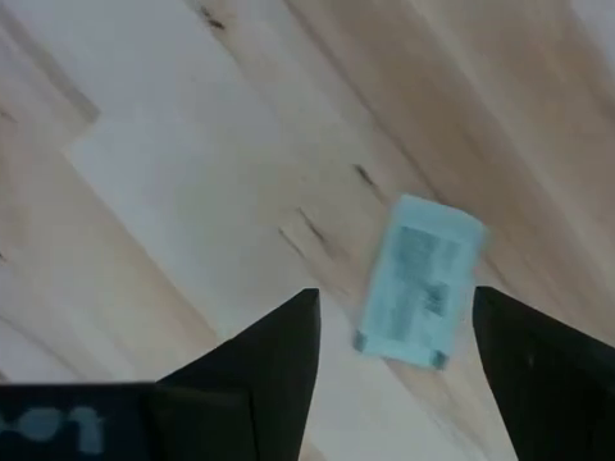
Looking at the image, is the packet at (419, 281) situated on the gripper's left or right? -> Right
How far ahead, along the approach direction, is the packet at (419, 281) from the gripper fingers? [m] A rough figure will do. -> Approx. 0.04 m
